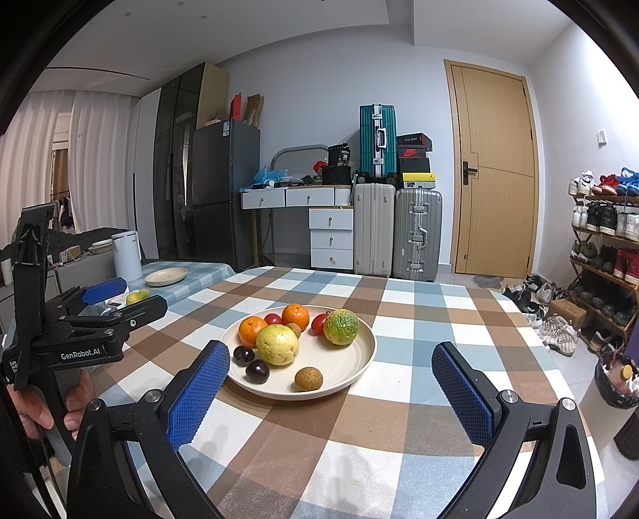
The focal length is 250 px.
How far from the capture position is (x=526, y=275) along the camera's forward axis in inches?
80.04

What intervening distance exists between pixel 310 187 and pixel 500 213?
6.071 ft

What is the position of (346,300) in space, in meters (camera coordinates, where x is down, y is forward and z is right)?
(0.048, 0.484, 0.032)

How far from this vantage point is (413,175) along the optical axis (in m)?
1.73

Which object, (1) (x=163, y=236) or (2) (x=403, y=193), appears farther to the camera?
(1) (x=163, y=236)

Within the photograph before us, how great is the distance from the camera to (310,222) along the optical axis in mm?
1938

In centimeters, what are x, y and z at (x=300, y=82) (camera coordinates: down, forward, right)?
(-208.6, 201.2, -31.8)

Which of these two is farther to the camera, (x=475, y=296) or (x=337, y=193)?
(x=337, y=193)

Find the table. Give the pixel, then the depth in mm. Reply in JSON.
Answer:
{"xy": [419, 304], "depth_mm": 463}

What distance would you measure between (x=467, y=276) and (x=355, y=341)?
228.7cm

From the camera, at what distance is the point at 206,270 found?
3.312 ft

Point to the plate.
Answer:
(362, 361)

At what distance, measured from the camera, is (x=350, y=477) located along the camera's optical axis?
0.14 meters

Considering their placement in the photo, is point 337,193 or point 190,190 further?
point 190,190

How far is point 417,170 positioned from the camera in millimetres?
1726

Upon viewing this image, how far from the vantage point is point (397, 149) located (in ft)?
5.75

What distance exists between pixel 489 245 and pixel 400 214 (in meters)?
1.14

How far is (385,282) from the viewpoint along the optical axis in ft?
1.93

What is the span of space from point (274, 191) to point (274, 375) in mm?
1877
